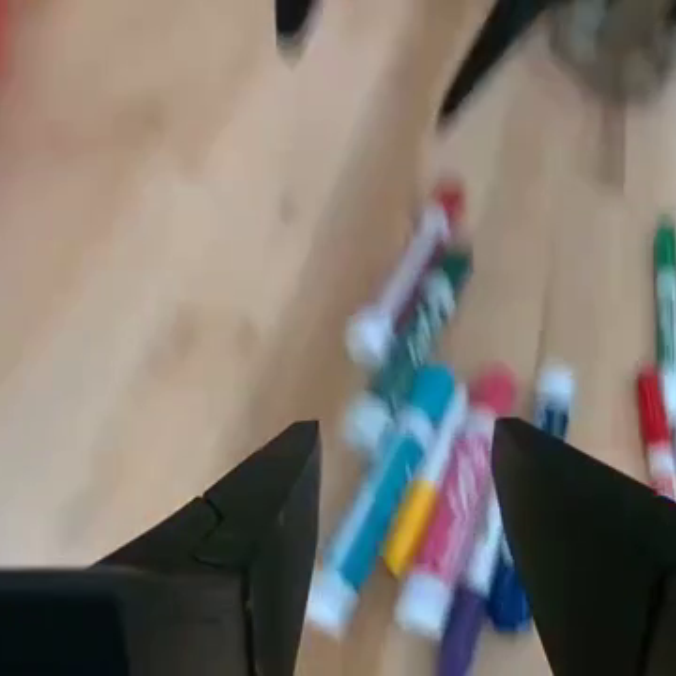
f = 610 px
### by how far is the teal marker seen at 350,556 above or below the gripper axis in the wrist cam image
Report lengths in cm. A rough figure will do. Count down as positive.
+10

### Work out how far the gripper fingertips are from the green marker seen at 372,412. Report lengths in cm. A rough figure will do.
14

### how far is the red cap seen at 650,406 off the gripper centerline, left or right? Report lengths in cm. A rough figure will do. Use signs: + is right.
+14

